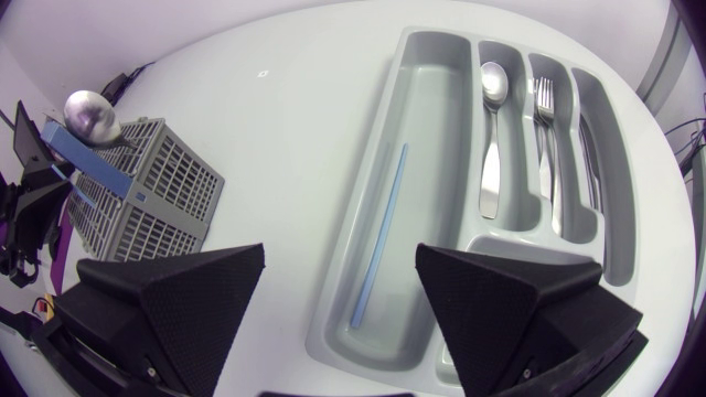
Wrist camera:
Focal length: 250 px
What is the true 3D distance from point 520,28 to the smooth grey moulded drawer organizer at 425,103? No need to be exact.
32 cm
distance camera point 520,28
No need to be exact.
31 cm
Which is at less depth: point 154,105 or the smooth grey moulded drawer organizer at 425,103?
The smooth grey moulded drawer organizer at 425,103
Depth reading at point 371,176? No need to be exact.
19 cm
